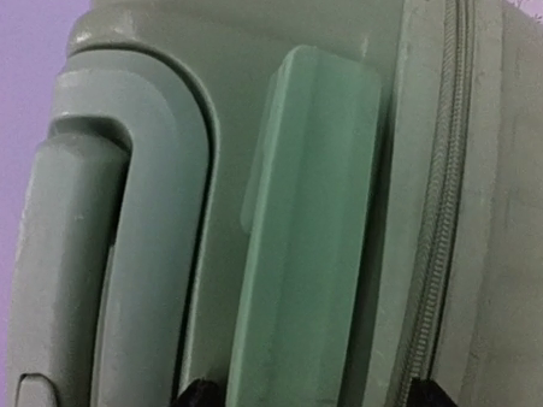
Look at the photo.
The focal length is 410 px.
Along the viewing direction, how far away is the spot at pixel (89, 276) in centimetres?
approximately 9.0 centimetres
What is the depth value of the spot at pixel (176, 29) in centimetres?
approximately 10.0 centimetres
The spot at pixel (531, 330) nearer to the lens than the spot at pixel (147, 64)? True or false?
false
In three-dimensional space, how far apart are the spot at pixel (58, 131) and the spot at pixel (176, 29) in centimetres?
approximately 4.2 centimetres
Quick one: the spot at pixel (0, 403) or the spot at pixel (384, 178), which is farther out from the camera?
the spot at pixel (0, 403)
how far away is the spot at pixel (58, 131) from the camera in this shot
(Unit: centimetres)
approximately 10.1 centimetres
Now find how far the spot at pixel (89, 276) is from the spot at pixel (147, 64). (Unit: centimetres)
approximately 5.4 centimetres
